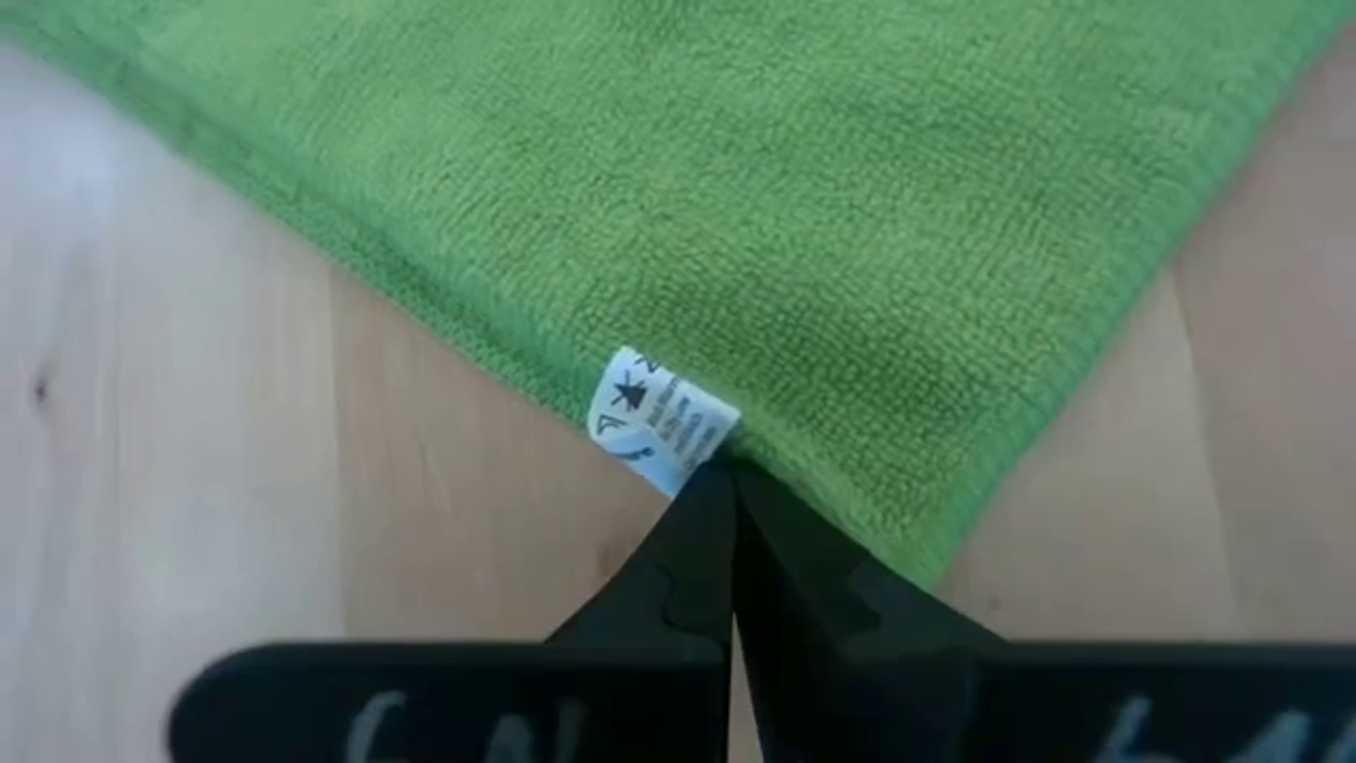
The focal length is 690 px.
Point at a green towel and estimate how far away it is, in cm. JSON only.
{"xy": [854, 200], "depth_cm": 10.4}
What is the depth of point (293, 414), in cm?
11.7
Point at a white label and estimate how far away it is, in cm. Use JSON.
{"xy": [662, 422], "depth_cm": 10.2}
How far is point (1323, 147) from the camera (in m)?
0.095
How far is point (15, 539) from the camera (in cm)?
12.5
